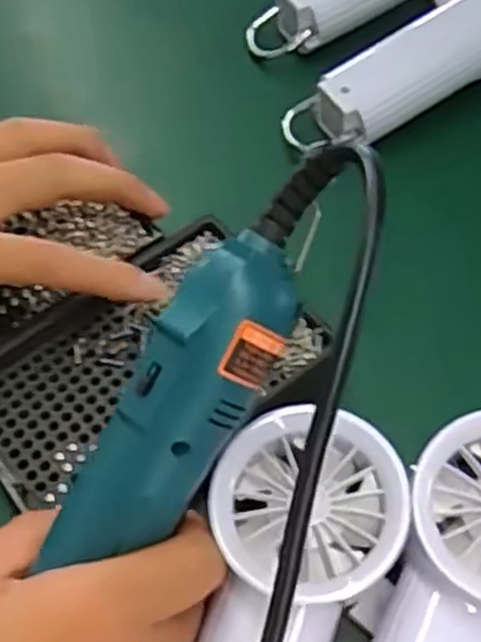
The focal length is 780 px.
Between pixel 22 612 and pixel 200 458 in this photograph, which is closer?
pixel 22 612

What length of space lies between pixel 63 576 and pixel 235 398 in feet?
0.225

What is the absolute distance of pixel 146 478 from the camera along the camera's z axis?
8.73 inches

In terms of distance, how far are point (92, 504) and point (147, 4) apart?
88.7cm

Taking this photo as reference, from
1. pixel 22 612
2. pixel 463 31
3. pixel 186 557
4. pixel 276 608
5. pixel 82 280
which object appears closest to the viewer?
pixel 276 608

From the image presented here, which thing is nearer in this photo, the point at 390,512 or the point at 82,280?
the point at 390,512

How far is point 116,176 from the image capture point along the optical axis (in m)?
0.334

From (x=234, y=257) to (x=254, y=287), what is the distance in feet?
0.034

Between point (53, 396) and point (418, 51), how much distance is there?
24.0 centimetres

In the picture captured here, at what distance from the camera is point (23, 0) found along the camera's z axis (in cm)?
96.1

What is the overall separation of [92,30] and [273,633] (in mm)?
965

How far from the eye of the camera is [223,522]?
241 mm

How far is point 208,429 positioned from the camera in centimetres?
22.5

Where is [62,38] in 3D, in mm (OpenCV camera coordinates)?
(-221, -349, 1037)

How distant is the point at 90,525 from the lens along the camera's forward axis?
220mm

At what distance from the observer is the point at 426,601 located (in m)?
0.243

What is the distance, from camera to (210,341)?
217 mm

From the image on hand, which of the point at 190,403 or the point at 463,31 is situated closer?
the point at 190,403

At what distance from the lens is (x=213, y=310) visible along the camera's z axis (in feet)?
0.714

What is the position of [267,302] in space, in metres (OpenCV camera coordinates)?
(0.008, -0.005, 0.226)

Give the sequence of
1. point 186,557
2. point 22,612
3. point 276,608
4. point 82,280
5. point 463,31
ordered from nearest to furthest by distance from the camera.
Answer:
point 276,608 → point 22,612 → point 186,557 → point 82,280 → point 463,31

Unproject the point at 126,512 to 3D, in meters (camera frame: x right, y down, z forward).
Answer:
(-0.033, 0.055, 0.220)
